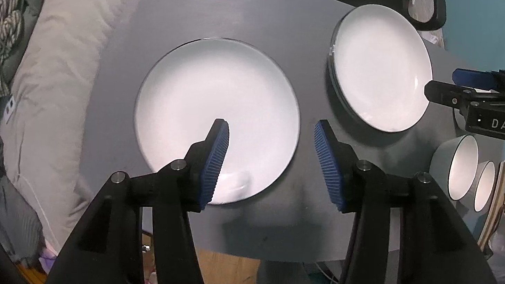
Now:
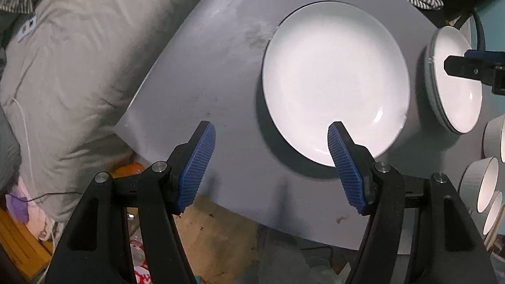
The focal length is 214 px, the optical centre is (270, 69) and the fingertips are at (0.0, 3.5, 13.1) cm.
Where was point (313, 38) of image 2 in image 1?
[189, 79]
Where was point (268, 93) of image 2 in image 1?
[147, 147]
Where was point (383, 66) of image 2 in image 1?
[268, 88]
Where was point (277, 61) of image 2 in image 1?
[151, 115]
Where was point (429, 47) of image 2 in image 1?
[332, 36]
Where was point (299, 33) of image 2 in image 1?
[171, 79]
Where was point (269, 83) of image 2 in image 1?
[146, 138]
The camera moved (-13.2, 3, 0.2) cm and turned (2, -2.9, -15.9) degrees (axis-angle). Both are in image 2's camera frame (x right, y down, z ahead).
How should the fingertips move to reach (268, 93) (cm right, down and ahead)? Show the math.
Same point in image 1: (147, 147)
Lens distortion: too large to triangulate
Depth by eye: about 18.2 cm
Right of the camera = (x - centre x) * depth / focal length = (268 - 270) * 18.2 / 214 = -0.2 cm
Down from the camera = (y - centre y) * depth / focal length = (93 - 69) * 18.2 / 214 = 2.0 cm
From the fingertips = (right, down, depth) - fingertips = (-0.2, 2.0, 18.2) - (0.0, 3.5, 13.1) = (-0.2, -1.5, 5.1) cm
Is that point where the fingertips would close? no
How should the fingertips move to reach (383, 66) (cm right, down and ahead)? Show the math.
Same point in image 1: (268, 88)
Lens distortion: too large to triangulate
Depth by eye: about 22.2 cm
Right of the camera: about 13.0 cm
Down from the camera: about -0.4 cm
From the fingertips = (right, down, depth) - fingertips = (13.0, -0.4, 22.2) - (0.0, 3.5, 13.1) = (13.0, -3.9, 9.1) cm
Is that point where the fingertips would close? no
